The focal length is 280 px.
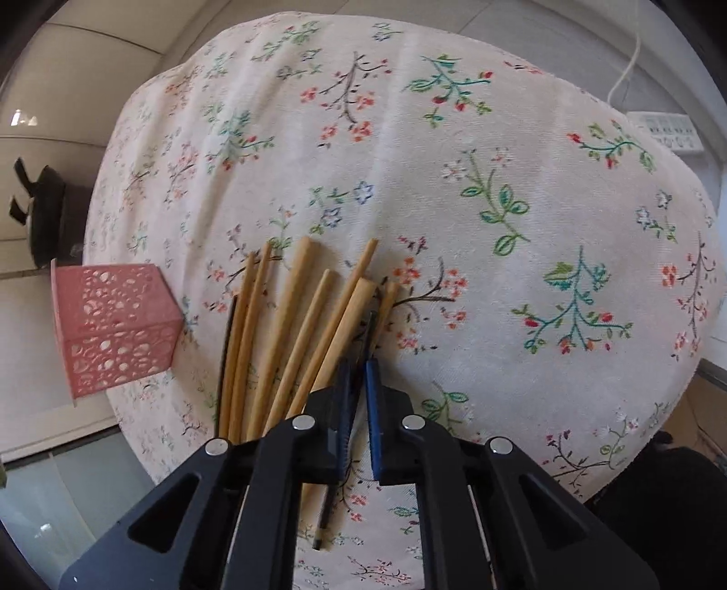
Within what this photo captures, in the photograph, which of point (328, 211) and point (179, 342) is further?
point (179, 342)

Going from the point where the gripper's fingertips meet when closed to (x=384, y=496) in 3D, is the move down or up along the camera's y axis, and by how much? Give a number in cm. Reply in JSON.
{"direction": "down", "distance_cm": 7.3}

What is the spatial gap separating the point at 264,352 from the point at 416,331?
3.34 inches

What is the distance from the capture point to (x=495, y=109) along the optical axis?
8.8cm

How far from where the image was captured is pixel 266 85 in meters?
0.128

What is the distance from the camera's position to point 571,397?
0.291 ft

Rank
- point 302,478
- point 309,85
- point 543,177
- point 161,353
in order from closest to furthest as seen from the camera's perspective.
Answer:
1. point 302,478
2. point 543,177
3. point 309,85
4. point 161,353

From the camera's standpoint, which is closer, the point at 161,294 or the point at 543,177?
the point at 543,177

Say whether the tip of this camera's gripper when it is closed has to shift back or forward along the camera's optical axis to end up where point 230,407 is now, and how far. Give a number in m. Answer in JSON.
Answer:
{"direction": "forward", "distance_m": 0.035}

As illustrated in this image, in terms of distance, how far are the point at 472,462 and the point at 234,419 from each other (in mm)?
153

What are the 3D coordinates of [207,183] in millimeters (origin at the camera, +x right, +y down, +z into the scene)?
(-99, -77, 154)

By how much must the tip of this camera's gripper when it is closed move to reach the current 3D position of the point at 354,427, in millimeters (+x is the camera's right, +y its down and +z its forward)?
(-3, 27, 2)

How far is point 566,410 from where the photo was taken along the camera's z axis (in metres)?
0.090

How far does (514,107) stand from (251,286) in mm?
159

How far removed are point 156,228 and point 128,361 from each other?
11.5cm

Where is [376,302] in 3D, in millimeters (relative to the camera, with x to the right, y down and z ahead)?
(8, 1, 121)

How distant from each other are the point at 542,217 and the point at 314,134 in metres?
0.112

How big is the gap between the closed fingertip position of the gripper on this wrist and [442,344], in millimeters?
42

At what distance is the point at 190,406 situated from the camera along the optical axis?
19.1cm

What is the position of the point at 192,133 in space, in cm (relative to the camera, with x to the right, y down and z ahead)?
(-13.2, -13.2, 16.3)

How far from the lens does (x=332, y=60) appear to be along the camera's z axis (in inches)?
4.43

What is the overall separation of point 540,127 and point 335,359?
0.451ft

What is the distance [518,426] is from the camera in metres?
0.099

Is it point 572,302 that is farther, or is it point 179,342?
point 179,342

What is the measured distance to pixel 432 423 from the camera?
7.6 cm

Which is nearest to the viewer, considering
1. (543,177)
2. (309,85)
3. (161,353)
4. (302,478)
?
(302,478)

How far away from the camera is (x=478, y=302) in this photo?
0.341 ft
